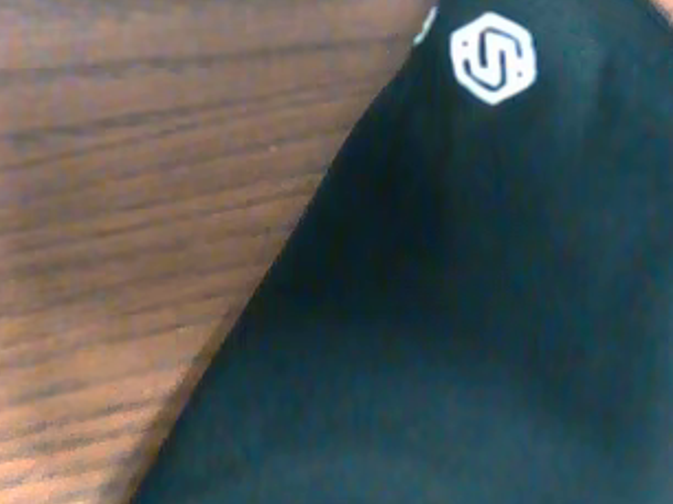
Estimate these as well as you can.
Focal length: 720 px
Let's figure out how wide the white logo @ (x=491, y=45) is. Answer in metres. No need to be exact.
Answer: 0.02 metres
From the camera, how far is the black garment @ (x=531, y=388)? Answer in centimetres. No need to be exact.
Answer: 16 centimetres
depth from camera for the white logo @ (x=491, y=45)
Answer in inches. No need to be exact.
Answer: 6 inches
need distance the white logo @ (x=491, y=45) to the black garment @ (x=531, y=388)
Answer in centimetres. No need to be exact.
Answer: 8 centimetres
